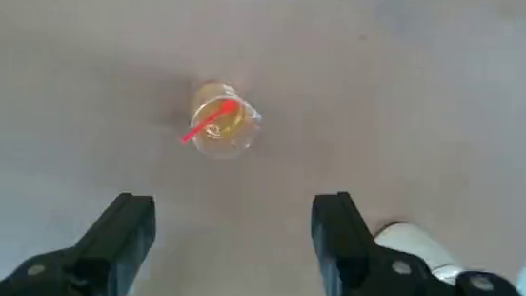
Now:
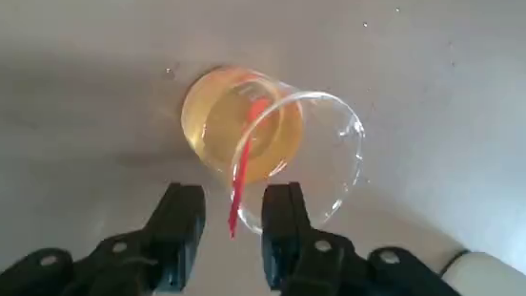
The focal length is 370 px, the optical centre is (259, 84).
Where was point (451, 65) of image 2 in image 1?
[371, 88]
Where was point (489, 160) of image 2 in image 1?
[417, 157]
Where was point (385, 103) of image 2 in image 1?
[319, 108]
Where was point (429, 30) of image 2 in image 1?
[350, 65]
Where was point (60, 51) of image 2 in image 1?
[140, 71]
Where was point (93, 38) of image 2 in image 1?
[154, 66]
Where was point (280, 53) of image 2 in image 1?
[246, 76]
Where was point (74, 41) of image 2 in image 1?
[146, 67]
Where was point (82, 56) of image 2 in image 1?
[149, 74]
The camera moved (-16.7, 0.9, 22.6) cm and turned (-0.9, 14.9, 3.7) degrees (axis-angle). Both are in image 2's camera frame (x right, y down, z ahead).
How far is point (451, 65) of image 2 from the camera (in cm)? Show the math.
Match in image 1: (371, 88)
Lens distortion: small
Without the rotation = (371, 88) rotated by (0.9, -14.9, -3.7) degrees = (271, 78)
Parallax in x = 271 - 451 = -180 px
Pixels from centre = 271 - 259 = 12 px
Depth = (focal length · move right - pixels from centre · move ahead) / parallax = (370 · (-16.7) - 12 · 22.6) / (-180) = (-6179 - 271.2) / (-180) = -6450.2 / (-180) = 35.8 cm
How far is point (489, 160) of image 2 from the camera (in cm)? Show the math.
Match in image 1: (417, 157)
Lens distortion: small
Without the rotation = (417, 157) rotated by (0.9, -14.9, -3.7) degrees = (316, 139)
Parallax in x = 316 - 489 = -173 px
Pixels from centre = 316 - 259 = 57 px
Depth = (focal length · move right - pixels from centre · move ahead) / parallax = (370 · (-16.7) - 57 · 22.6) / (-173) = (-6179 - 1288.2) / (-173) = -7467.2 / (-173) = 43.2 cm
